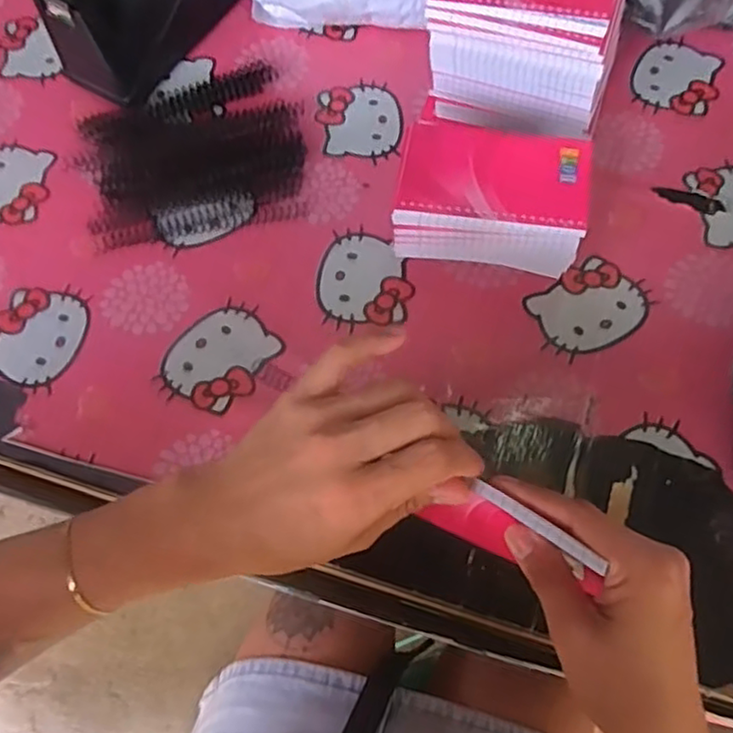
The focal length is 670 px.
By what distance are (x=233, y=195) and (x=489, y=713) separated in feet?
1.581

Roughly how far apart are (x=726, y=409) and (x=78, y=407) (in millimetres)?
465

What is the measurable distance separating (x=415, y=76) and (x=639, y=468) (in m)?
0.405

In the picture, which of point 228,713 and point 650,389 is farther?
point 228,713

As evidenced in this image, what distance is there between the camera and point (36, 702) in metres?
1.273

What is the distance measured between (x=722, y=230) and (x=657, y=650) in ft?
1.214

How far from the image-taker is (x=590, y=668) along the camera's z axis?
28.2 centimetres

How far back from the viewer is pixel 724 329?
483mm

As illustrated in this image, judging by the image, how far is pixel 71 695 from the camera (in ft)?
4.170

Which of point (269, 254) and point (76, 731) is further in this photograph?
point (76, 731)

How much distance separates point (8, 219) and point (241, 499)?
1.335ft

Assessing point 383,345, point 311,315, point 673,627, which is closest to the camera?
point 673,627

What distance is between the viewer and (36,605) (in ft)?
1.078

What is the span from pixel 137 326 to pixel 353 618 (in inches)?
12.21

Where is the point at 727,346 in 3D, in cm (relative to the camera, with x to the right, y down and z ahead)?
(26.7, -1.4, 47.8)

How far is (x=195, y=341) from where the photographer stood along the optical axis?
520 millimetres

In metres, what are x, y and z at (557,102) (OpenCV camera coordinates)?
(0.151, -0.206, 0.530)

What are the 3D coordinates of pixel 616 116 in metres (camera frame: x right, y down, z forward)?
(0.216, -0.213, 0.575)

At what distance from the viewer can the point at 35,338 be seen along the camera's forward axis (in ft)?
1.754

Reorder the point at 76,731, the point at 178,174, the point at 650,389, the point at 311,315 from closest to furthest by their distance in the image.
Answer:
the point at 650,389 < the point at 311,315 < the point at 178,174 < the point at 76,731

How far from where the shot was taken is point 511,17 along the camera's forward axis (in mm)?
493

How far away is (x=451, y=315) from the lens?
0.510 meters

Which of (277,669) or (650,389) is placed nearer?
(650,389)
